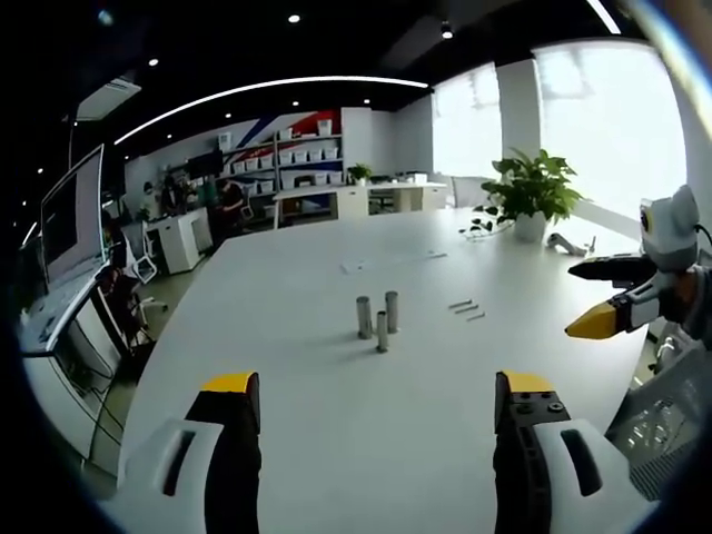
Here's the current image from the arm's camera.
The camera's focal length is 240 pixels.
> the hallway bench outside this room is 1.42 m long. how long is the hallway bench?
the hallway bench is 1.42 m long.
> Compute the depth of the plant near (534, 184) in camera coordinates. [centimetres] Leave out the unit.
64
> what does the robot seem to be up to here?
handling small metal parts
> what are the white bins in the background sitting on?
the shelves
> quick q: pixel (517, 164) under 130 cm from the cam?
Yes
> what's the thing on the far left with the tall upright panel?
it looks like a desk with a big screen standing on it.
